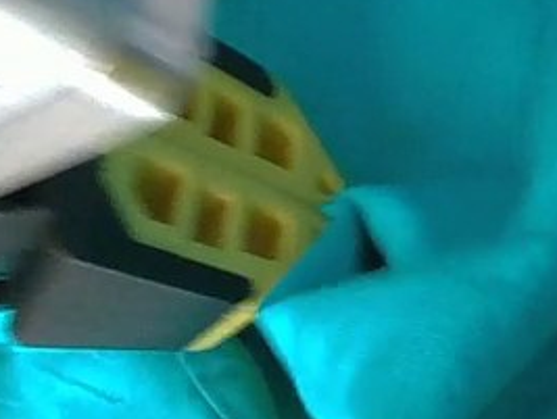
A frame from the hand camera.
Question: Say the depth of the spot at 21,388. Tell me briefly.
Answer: Roughly 22.4 centimetres.

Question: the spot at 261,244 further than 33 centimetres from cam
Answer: No

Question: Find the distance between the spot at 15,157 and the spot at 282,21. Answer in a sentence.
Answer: My estimate is 13.7 centimetres.

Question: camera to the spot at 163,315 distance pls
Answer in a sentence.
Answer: That's 14.9 centimetres.

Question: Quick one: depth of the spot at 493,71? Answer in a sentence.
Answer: The spot at 493,71 sits about 20.6 centimetres away.

